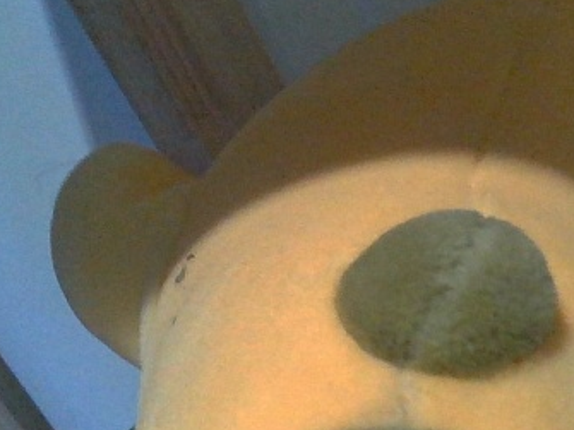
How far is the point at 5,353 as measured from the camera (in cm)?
41.5

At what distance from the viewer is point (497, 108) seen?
0.309 ft

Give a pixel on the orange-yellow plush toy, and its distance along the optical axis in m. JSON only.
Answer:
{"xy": [458, 309], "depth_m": 0.062}

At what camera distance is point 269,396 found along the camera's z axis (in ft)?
0.212

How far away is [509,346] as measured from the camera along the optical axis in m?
0.062

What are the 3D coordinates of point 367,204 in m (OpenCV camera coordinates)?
(0.009, -0.001, 0.080)

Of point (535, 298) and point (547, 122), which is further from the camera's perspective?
point (547, 122)

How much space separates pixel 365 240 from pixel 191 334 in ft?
0.075

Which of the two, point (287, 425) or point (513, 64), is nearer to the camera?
point (287, 425)

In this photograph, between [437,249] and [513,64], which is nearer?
[437,249]

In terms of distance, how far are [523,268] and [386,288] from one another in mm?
13

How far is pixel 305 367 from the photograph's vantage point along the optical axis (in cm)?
6.5

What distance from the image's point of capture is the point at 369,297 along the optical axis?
6.6 cm

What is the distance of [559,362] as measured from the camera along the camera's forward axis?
0.064 meters

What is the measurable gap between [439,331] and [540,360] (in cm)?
1.1

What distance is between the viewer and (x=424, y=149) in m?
0.087

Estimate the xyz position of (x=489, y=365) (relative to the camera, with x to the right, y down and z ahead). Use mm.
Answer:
(19, 14, 61)

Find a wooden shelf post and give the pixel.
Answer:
(141, 23)
